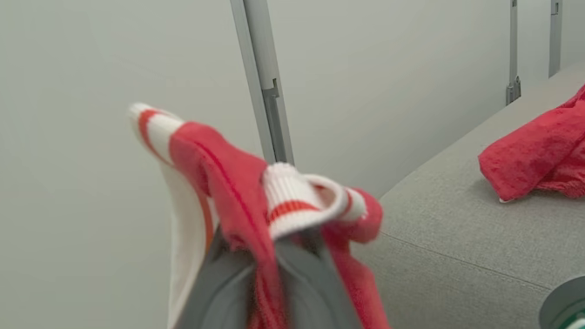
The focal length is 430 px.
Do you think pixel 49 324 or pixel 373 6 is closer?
pixel 49 324

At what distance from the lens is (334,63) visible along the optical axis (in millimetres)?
851

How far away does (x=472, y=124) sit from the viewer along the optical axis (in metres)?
1.340

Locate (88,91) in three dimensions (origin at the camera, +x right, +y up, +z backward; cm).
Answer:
(-25.5, 9.1, -52.2)

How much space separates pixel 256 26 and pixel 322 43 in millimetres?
162

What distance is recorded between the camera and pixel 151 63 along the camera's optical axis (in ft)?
1.897

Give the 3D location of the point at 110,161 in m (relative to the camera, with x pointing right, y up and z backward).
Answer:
(-0.242, 0.004, -0.555)

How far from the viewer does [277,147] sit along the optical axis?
78.2 cm

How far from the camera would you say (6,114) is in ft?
1.516

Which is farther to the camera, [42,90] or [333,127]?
[333,127]

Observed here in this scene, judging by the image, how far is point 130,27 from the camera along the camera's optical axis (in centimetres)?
54.8

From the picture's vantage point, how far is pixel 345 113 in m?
0.900

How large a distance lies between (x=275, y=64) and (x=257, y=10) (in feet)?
0.317

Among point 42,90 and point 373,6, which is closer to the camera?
point 42,90

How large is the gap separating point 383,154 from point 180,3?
605 mm

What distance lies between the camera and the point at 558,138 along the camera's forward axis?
18.07 inches

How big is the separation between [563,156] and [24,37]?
606 millimetres

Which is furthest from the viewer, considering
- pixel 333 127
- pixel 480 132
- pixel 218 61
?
pixel 333 127

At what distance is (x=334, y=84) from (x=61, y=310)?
0.612 metres

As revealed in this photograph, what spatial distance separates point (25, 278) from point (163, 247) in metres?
0.183

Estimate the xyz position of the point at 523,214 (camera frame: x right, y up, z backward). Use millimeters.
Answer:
(256, -56, -481)

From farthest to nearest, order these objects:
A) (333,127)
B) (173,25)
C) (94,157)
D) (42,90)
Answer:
1. (333,127)
2. (173,25)
3. (94,157)
4. (42,90)

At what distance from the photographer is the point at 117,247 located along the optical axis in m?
0.576
